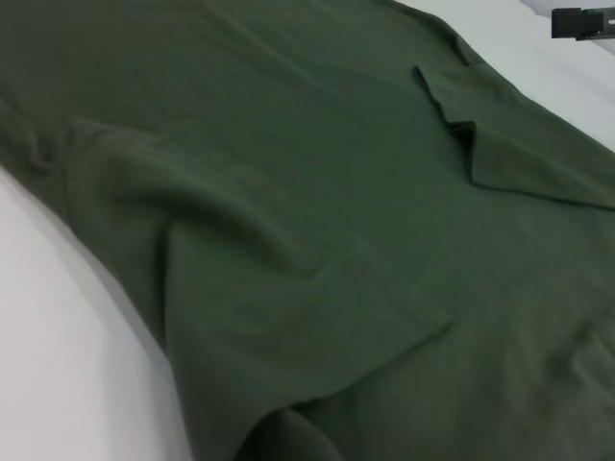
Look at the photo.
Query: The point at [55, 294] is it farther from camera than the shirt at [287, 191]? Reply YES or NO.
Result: NO.
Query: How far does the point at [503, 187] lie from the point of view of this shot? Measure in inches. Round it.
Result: 16 inches.
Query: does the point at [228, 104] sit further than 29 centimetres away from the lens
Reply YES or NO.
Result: YES.
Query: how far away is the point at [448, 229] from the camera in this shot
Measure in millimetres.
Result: 355 millimetres.
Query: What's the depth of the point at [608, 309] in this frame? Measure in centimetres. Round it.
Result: 34 centimetres.
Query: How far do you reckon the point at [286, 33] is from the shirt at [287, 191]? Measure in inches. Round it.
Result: 9 inches.
